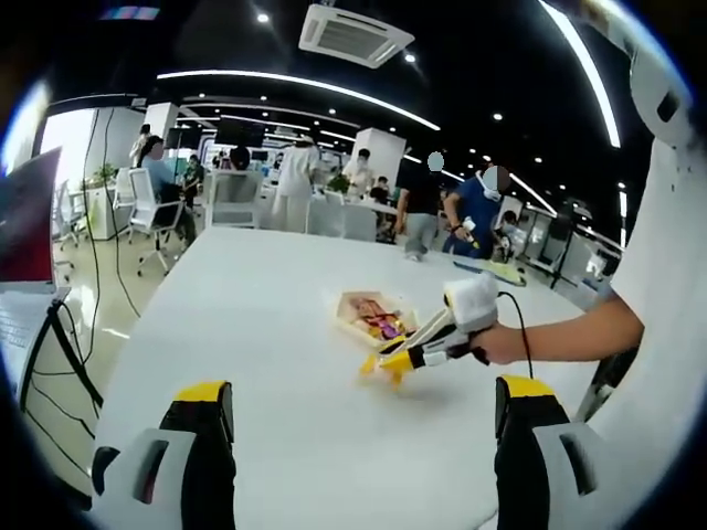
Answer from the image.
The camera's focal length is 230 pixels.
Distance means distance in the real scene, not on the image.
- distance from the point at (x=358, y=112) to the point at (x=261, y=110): 2.63 meters
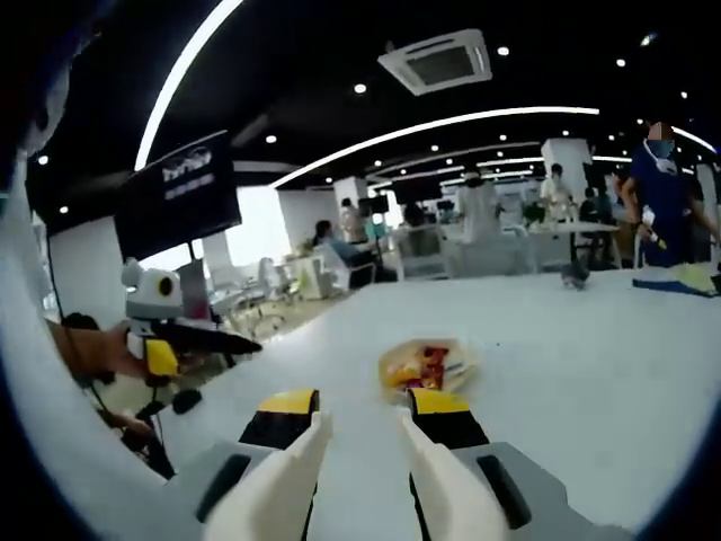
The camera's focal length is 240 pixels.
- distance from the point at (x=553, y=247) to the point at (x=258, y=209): 5.58 meters
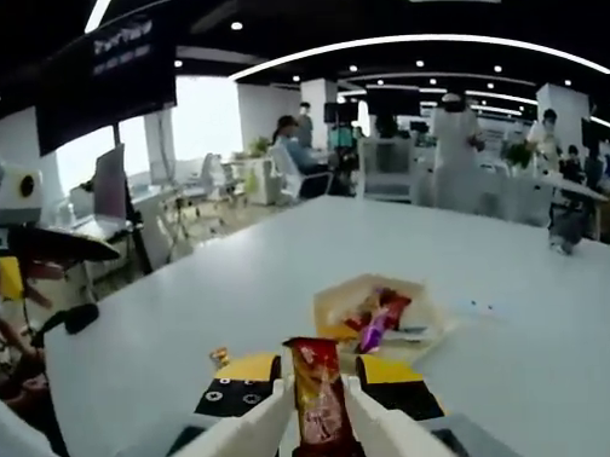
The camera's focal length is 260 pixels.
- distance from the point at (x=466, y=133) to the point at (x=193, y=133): 4.67 meters
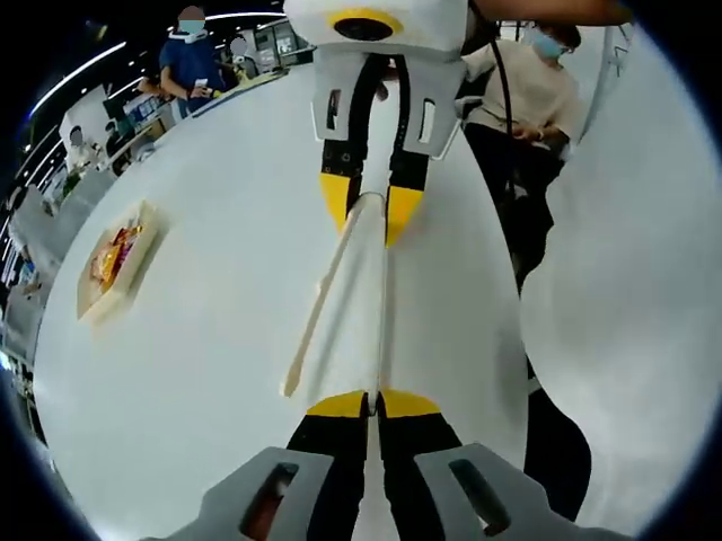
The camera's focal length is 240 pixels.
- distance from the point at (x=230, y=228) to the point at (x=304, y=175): 0.10 meters
